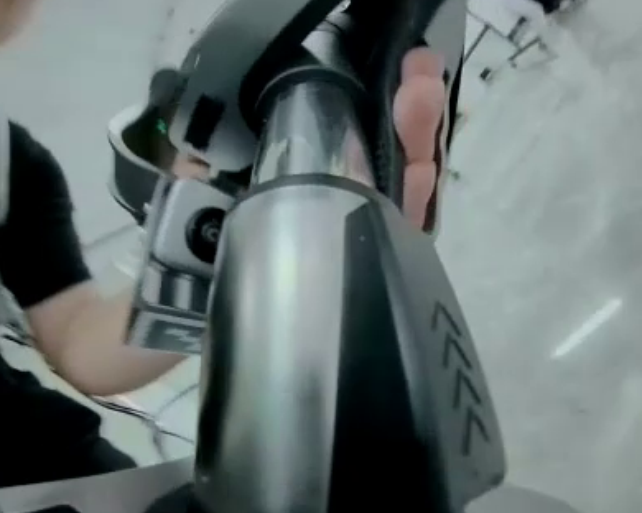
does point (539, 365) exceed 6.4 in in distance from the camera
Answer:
yes
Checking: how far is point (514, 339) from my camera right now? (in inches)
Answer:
About 19.9 in.
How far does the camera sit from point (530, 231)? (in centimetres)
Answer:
That's 67.7 cm.
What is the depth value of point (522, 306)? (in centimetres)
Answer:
It's about 54.6 cm away.
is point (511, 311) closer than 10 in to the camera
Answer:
no
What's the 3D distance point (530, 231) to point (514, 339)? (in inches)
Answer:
It comes to 15.1 in.
